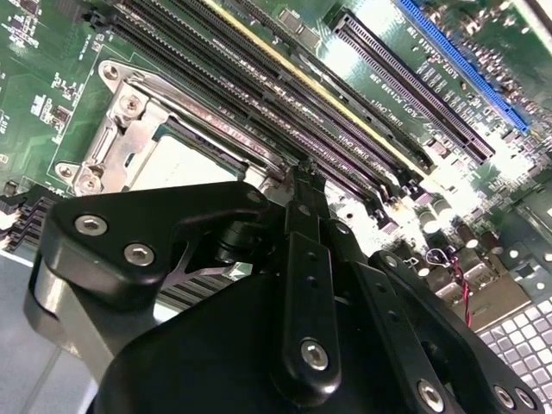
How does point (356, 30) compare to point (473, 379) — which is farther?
point (356, 30)

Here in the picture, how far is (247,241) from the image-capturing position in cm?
10.8

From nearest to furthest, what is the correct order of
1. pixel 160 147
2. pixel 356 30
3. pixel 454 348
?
pixel 454 348, pixel 356 30, pixel 160 147

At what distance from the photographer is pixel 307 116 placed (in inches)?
5.59

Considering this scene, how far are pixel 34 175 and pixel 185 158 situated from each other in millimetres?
77

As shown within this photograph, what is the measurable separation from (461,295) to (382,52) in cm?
14.2

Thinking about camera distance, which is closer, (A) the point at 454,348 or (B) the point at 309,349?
(B) the point at 309,349

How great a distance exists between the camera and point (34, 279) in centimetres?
7.6

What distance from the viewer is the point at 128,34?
122 mm

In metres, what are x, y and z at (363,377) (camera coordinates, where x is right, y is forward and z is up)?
(0.018, 0.069, -0.035)

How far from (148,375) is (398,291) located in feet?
0.256

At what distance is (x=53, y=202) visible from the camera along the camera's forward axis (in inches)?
6.49

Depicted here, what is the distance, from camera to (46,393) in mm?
152

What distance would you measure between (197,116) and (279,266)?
8.1 cm

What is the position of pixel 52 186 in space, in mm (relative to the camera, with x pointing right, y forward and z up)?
(-109, 165, 9)

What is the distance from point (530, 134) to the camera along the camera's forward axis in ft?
0.497

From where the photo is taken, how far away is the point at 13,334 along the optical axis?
0.523 feet

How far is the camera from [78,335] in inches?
2.66

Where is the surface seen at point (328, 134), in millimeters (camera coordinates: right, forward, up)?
(23, 148, 30)

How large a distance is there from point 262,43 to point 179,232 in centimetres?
7.9

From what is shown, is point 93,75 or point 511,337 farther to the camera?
point 511,337

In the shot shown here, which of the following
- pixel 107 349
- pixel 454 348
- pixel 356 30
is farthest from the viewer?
pixel 356 30

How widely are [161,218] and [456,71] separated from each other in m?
0.127
